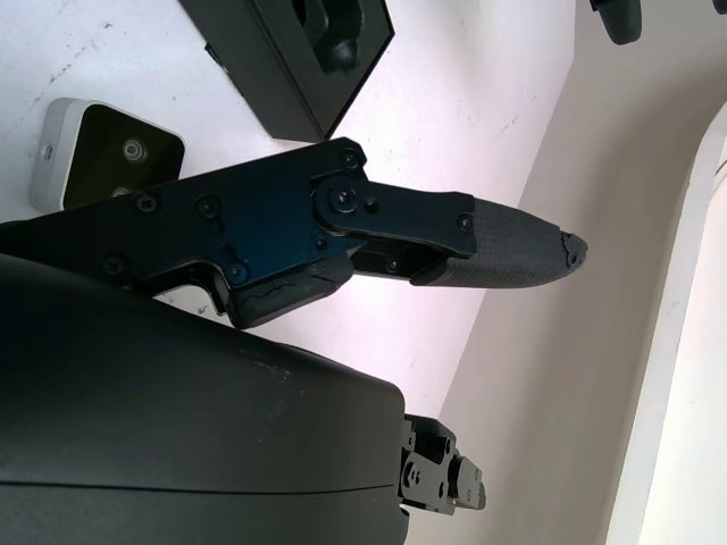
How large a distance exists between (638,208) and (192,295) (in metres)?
0.849

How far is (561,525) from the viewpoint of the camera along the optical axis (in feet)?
2.068

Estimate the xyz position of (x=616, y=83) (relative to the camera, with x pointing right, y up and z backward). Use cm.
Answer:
(50.1, 39.2, -91.3)

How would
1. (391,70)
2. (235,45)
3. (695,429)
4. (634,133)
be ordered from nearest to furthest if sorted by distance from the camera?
1. (235,45)
2. (391,70)
3. (695,429)
4. (634,133)

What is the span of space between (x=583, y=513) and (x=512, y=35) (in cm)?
65.3

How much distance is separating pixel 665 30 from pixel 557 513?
97.4 cm

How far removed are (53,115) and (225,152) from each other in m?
0.078

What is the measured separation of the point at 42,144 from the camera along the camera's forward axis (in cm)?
14.9

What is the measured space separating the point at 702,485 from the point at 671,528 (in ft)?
0.244

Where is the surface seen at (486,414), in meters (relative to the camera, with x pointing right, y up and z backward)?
(0.180, -0.226, -0.709)

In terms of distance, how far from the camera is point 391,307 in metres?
0.423

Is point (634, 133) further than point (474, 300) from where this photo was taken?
Yes

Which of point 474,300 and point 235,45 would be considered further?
point 474,300

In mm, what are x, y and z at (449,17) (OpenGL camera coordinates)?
(66, 224, -387)

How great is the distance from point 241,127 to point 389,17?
0.102m

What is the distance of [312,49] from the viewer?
21.6cm

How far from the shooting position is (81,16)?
152mm

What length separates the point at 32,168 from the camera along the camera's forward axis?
0.150 m

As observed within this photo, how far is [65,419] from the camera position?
48 millimetres

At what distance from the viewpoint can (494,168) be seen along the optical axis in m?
0.612

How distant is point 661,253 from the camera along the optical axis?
767 mm

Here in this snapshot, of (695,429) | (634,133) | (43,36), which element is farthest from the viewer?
(634,133)
